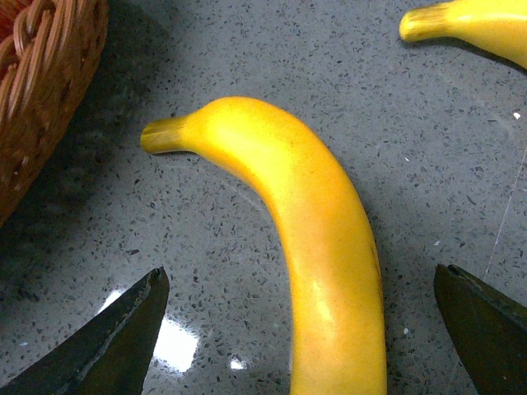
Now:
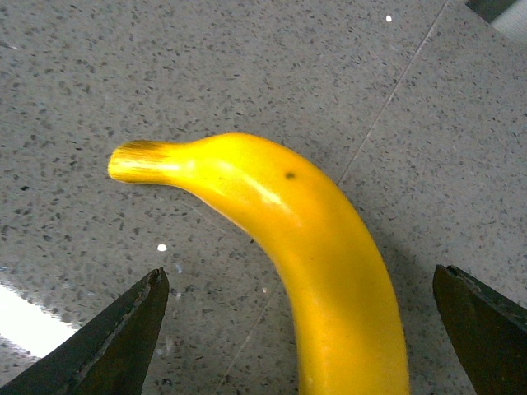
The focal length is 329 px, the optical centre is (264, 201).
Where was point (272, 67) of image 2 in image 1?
out of view
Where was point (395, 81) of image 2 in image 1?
out of view
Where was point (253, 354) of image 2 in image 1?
out of view
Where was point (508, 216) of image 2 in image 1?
out of view
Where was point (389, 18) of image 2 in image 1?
out of view
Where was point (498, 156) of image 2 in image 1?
out of view
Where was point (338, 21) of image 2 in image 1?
out of view
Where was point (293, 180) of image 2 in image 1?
moved
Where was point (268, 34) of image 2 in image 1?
out of view
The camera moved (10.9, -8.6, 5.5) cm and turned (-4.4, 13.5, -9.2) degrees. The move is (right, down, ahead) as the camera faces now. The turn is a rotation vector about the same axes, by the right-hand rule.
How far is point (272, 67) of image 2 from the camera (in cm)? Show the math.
Same point in image 1: out of view, so can't triangulate
Depth by eye ≈ 16.8 cm
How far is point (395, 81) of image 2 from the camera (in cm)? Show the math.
Same point in image 1: out of view, so can't triangulate
Depth by eye ≈ 18.3 cm
